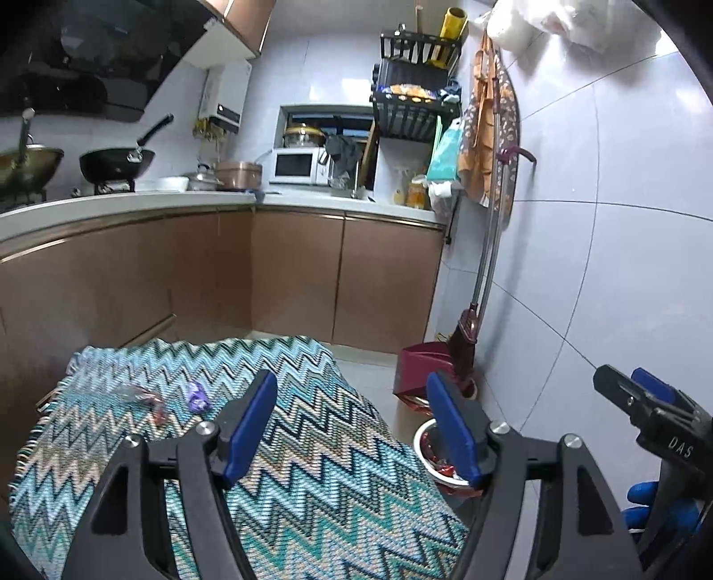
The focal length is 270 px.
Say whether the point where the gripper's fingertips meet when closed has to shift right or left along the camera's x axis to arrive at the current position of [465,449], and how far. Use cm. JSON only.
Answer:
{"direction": "right", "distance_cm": 3.6}

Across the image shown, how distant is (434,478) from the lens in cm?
50.4

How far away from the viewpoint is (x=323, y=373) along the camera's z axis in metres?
0.505

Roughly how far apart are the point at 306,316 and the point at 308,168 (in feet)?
3.150

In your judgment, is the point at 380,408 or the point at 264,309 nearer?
the point at 380,408

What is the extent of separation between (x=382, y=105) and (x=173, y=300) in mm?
1187

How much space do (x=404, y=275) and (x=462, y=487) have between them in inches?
36.68

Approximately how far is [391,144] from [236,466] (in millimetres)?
1813

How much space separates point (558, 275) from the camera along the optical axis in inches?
20.12

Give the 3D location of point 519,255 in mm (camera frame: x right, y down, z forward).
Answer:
(507, -138, 718)

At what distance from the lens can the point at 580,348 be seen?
0.398m

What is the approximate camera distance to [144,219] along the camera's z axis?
1.821ft

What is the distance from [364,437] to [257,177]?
63.96 inches

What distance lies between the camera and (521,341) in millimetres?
652

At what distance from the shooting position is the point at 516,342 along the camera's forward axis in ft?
2.221

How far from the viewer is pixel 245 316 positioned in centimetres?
132.9

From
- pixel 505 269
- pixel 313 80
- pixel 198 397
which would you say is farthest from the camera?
pixel 313 80

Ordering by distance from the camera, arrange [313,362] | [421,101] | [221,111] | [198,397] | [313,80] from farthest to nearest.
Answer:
[313,80]
[221,111]
[421,101]
[313,362]
[198,397]

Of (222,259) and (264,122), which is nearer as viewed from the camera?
(222,259)

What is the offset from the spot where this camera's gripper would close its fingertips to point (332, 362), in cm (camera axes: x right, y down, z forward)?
(-4.3, 9.1, 42.2)

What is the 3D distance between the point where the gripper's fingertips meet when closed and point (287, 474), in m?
0.260

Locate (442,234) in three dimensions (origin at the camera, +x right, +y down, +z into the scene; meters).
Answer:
(0.400, -0.295, 1.155)

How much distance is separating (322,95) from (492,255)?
1582 millimetres

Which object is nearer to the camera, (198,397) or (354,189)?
(198,397)

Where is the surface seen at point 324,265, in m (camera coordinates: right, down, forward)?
(-0.135, -0.162, 1.266)

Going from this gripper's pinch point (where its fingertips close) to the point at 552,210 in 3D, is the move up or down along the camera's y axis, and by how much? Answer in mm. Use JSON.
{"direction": "up", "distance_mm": 263}

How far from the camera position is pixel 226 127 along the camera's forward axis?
1385mm
